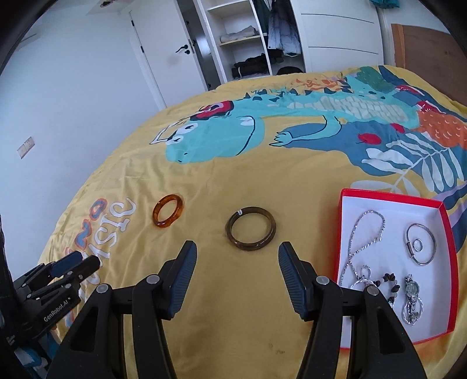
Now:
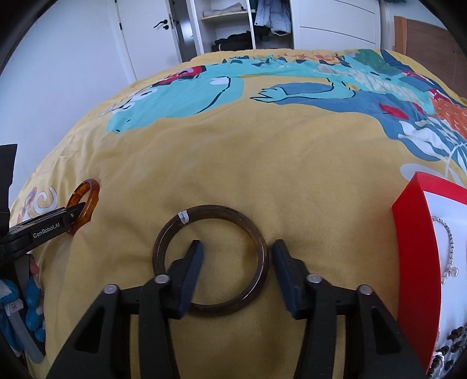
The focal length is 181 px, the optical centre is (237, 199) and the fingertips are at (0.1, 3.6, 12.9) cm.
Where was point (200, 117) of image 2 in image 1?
[241, 158]
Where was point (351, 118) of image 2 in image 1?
[328, 155]
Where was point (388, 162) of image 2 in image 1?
[344, 181]
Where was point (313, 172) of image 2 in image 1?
[299, 191]
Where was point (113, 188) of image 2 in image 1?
[195, 200]
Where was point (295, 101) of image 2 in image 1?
[296, 145]
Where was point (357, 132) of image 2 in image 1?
[330, 164]
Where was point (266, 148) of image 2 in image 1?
[277, 179]
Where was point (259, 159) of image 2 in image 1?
[274, 185]
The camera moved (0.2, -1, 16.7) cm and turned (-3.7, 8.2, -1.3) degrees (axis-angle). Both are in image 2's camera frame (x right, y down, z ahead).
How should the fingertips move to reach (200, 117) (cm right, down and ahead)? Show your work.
Same point in image 1: (241, 158)
Lens distortion: too large to triangulate
Depth by eye ≈ 21.0 cm
Right of the camera ≈ -4.7 cm
Down from the camera ≈ -10.4 cm
From the fingertips = (right, down, depth) - fingertips = (-4.7, -10.4, 21.0) - (0.1, 3.6, 12.9) = (-4.8, -14.0, 8.1) cm
Between the fingers? no
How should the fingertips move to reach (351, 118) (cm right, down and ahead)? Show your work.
Same point in image 1: (328, 155)
Lens distortion: too large to triangulate
Depth by eye ≈ 16.5 cm
Right of the camera ≈ 13.4 cm
Down from the camera ≈ -9.5 cm
From the fingertips = (right, down, depth) - fingertips = (13.4, -9.5, 16.5) - (0.1, 3.6, 12.9) = (13.3, -13.1, 3.6) cm
Between the fingers? no
